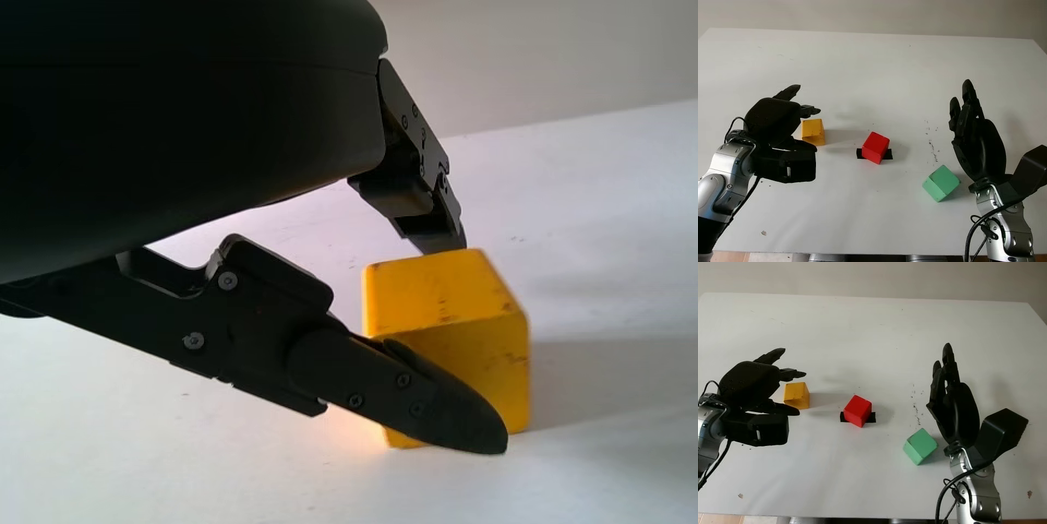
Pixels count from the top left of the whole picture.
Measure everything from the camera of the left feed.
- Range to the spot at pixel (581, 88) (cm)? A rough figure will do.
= 37
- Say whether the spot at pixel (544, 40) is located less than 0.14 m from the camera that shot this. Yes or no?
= No.
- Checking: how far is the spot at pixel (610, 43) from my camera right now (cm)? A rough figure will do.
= 35
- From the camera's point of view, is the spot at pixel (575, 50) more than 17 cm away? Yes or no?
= Yes.
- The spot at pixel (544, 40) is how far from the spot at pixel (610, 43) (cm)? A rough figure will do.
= 5
